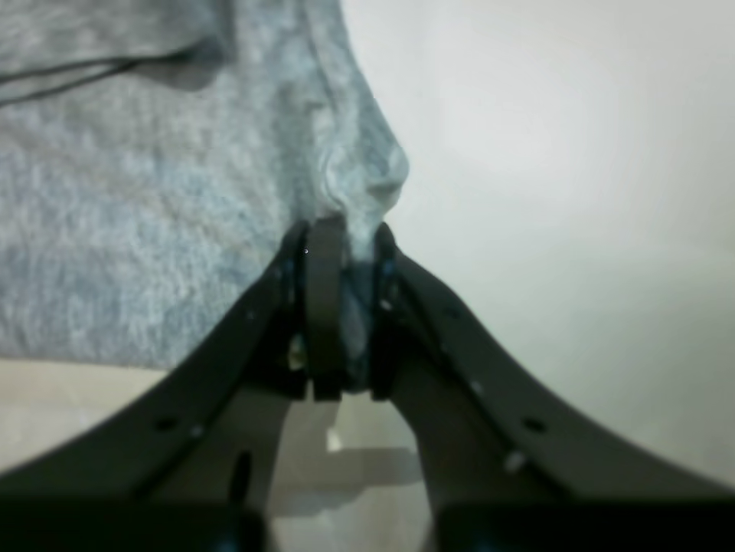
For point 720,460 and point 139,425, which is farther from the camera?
point 720,460
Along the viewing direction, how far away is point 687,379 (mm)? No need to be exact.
130
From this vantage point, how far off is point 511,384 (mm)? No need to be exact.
64
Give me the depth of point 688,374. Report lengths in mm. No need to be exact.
130
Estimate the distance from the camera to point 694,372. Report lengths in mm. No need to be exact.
130
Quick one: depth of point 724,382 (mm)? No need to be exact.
132
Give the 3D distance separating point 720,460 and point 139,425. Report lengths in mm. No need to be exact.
177
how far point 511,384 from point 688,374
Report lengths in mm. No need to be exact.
104
